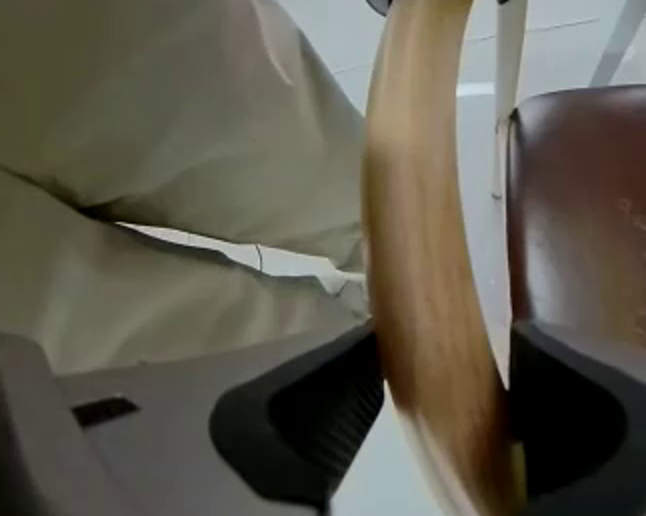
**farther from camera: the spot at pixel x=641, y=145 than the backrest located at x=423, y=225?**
Yes

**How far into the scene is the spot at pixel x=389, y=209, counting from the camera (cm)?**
8.6 cm

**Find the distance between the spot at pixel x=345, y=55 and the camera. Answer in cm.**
102.9 cm

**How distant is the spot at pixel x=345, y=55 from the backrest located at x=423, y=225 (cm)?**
121.9 cm

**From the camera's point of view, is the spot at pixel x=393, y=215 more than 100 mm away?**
No

